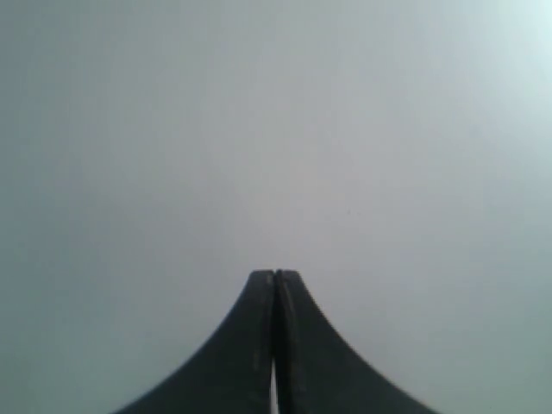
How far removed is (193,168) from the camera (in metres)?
0.36

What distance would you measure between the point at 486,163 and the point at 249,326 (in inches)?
14.31

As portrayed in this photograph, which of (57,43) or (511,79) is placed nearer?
(57,43)

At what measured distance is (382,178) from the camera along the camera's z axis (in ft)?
1.23

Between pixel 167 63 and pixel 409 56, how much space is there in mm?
222

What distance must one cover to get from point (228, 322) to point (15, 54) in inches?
14.99

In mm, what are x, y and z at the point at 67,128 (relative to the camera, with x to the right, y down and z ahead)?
(-175, -50, 362)

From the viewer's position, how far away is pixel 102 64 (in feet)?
1.22

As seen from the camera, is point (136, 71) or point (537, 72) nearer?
point (136, 71)

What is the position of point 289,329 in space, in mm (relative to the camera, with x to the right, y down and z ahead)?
(3, 28, 85)

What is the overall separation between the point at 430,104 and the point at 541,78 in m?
0.11

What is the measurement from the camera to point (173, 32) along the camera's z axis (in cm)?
38.3

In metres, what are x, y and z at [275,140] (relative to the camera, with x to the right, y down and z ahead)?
(0.001, -0.042, 0.374)

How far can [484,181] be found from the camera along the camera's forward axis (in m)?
0.38

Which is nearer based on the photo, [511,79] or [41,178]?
[41,178]

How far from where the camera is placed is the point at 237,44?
386 mm

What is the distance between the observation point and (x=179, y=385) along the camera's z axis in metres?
0.07

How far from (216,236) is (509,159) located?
272 millimetres

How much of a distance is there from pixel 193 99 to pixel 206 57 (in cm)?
4.1

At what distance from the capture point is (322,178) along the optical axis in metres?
0.37

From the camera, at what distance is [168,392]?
6.3 cm
